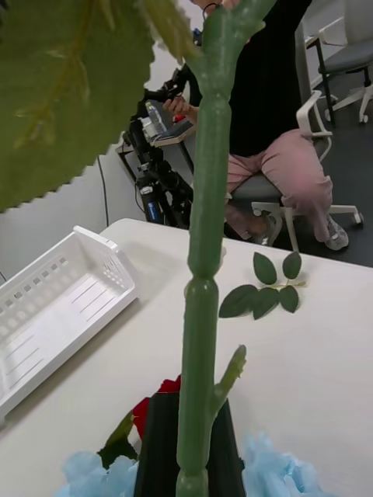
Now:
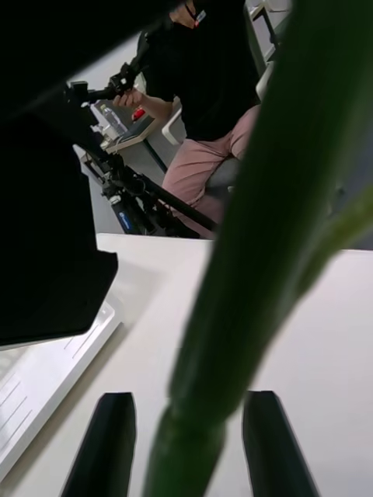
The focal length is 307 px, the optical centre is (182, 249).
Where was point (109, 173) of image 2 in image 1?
[147, 164]
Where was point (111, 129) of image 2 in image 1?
[151, 126]
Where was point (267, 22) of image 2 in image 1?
[319, 53]
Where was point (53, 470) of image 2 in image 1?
[56, 411]
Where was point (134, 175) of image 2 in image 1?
[169, 170]
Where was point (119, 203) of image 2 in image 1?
[150, 193]
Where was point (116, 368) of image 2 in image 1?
[127, 335]
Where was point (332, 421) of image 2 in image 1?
[316, 402]
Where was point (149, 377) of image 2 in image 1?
[157, 346]
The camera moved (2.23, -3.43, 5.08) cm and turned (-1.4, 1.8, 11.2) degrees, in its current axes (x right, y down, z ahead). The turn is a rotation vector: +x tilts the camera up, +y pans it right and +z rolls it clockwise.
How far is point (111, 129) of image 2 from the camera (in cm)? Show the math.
Match in image 1: (151, 126)
Lens distortion: small
Without the rotation = (151, 126) rotated by (1.4, -1.8, -11.2) degrees = (116, 126)
Parallax in x = 116 − 111 = 5 px, too small to triangulate
Estimated depth ≈ 178.0 cm
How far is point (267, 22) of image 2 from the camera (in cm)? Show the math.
Match in image 1: (319, 53)
Lens distortion: small
Without the rotation = (319, 53) rotated by (1.4, -1.8, -11.2) degrees = (268, 22)
Parallax in x = 268 − 267 = 1 px, too small to triangulate
Estimated depth ≈ 222.9 cm
